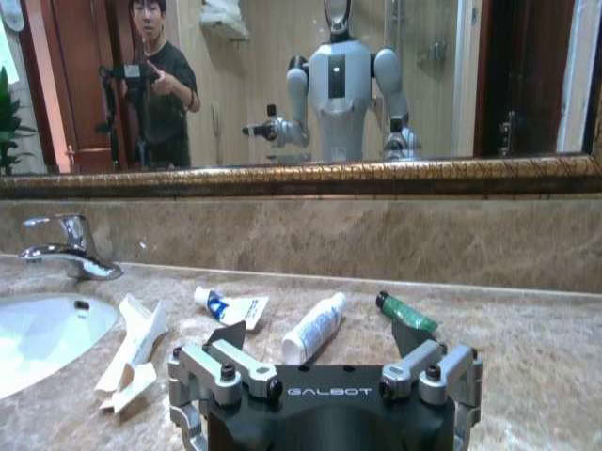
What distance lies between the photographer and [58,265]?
0.81 m

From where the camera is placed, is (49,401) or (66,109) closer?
(49,401)

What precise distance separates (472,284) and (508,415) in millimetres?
269

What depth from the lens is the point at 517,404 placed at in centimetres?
34.1

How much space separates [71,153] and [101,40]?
2.305 ft

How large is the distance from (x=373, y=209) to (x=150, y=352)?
1.399ft

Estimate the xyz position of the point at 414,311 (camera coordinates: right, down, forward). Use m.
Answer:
(0.170, 0.091, 0.472)

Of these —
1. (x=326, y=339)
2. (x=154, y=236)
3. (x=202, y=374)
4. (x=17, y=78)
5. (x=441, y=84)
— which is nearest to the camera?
(x=202, y=374)

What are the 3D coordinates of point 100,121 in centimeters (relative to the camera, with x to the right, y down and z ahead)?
(-154.8, -63.4, 230.1)

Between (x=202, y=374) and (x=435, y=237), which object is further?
(x=435, y=237)

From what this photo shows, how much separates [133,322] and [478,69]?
1674 mm

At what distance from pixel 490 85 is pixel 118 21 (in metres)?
2.45

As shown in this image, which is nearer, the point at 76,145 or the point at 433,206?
the point at 433,206

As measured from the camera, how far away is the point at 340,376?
0.13 meters

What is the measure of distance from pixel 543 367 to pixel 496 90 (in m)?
1.41

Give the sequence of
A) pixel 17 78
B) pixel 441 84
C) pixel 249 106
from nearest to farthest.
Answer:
pixel 17 78 → pixel 441 84 → pixel 249 106

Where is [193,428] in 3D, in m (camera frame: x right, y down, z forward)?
(-0.055, 0.073, 0.150)

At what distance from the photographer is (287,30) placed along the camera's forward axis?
10.183ft

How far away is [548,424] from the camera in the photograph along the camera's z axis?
1.045 feet

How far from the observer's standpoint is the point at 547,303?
0.51m

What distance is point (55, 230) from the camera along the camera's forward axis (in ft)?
2.38

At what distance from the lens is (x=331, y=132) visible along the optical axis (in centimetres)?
143.7

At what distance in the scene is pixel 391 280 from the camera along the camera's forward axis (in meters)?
0.61
